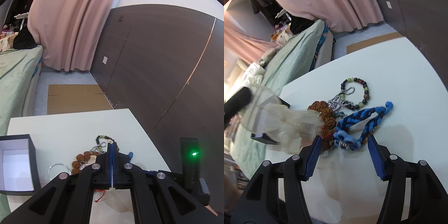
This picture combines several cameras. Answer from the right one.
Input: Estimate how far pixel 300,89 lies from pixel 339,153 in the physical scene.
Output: 8.5in
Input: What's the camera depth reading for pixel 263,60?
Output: 51.0in
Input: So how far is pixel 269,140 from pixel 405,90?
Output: 11.4in
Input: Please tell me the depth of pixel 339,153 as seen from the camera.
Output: 6.0in
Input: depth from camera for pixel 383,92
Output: 6.2in
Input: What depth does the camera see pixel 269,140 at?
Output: 8.1in
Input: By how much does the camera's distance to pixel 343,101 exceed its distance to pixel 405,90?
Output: 2.1in
